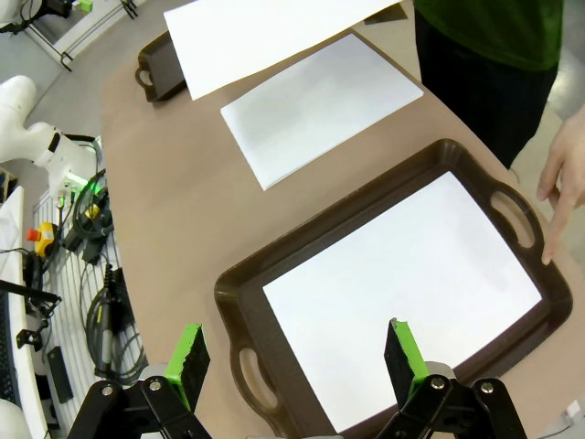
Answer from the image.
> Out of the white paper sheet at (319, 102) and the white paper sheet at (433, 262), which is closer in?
The white paper sheet at (433, 262)
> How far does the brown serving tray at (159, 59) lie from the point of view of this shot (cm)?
74.2 cm
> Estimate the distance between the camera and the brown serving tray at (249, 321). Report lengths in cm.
41.9 cm
